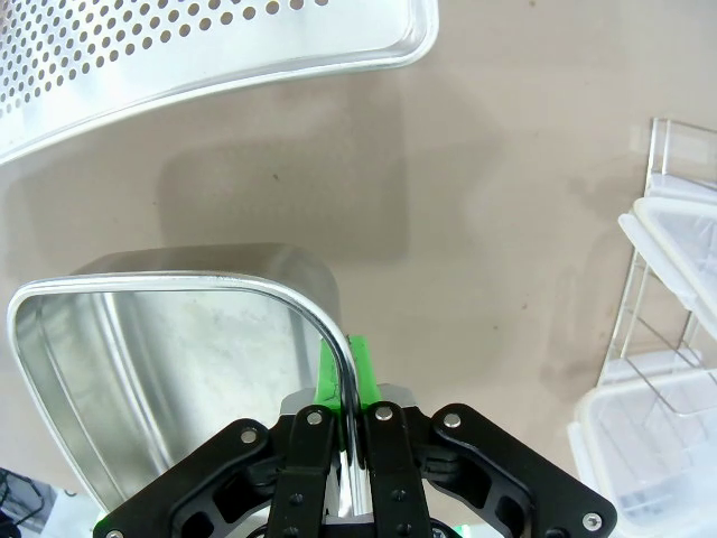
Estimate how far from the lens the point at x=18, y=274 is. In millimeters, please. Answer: Roughly 276 millimeters.
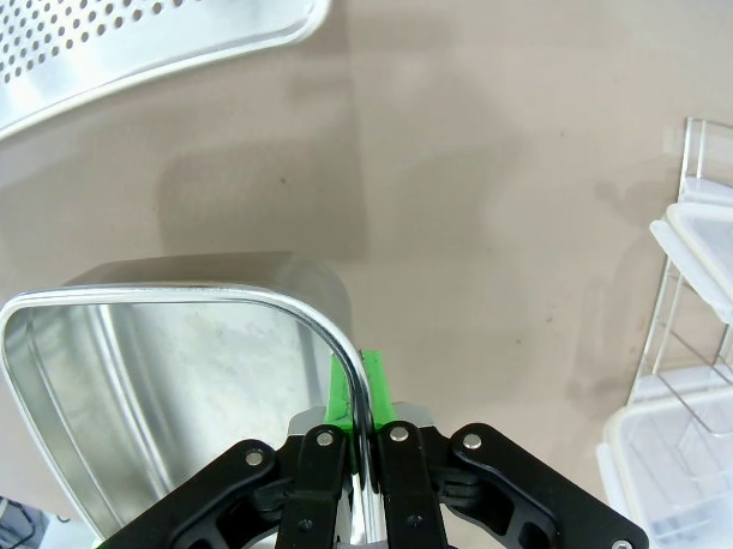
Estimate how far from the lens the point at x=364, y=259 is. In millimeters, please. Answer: Roughly 266 millimeters.
